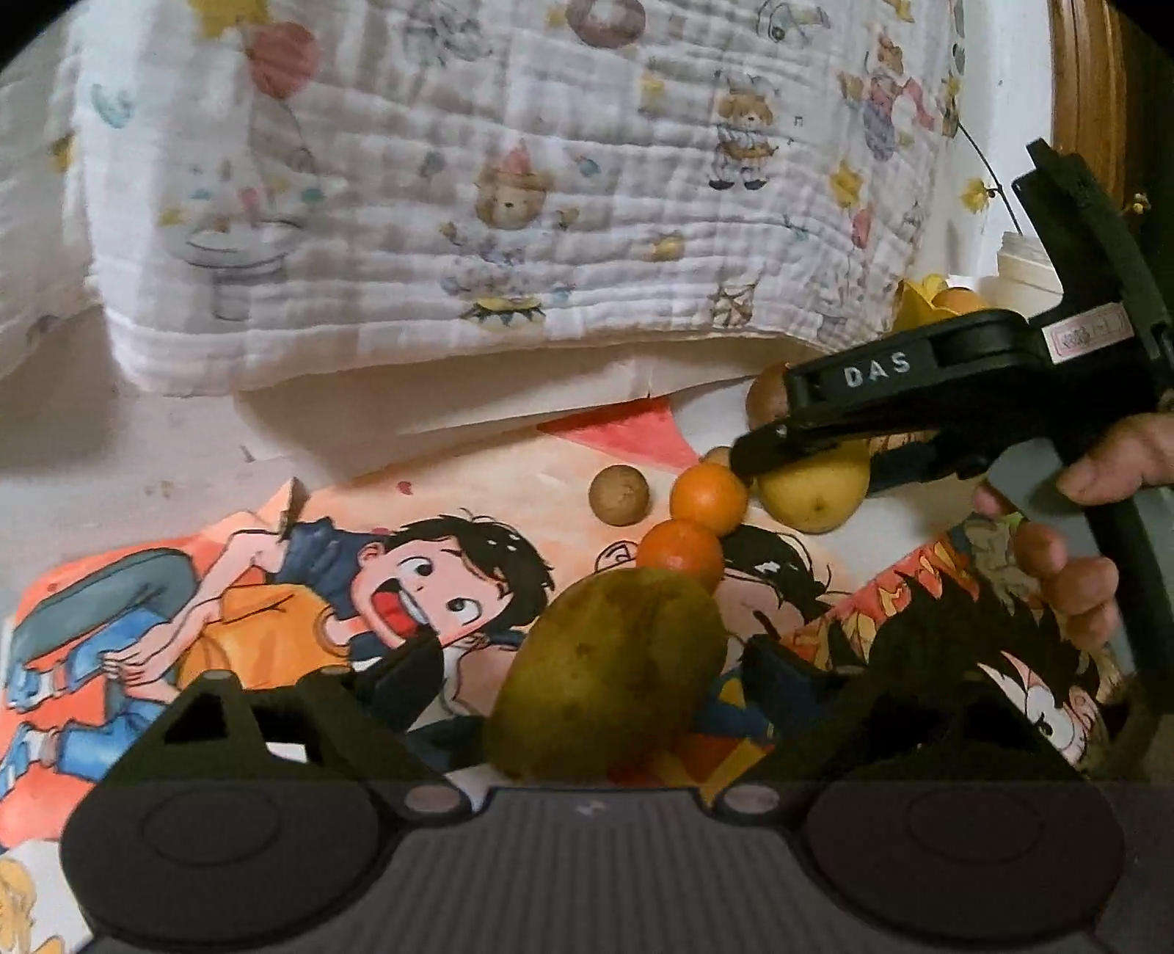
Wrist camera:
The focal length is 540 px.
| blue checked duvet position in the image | No blue checked duvet in this image |
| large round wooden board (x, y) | No large round wooden board in view |
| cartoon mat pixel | (x=294, y=588) |
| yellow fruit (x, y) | (x=811, y=496) |
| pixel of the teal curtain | No teal curtain in view |
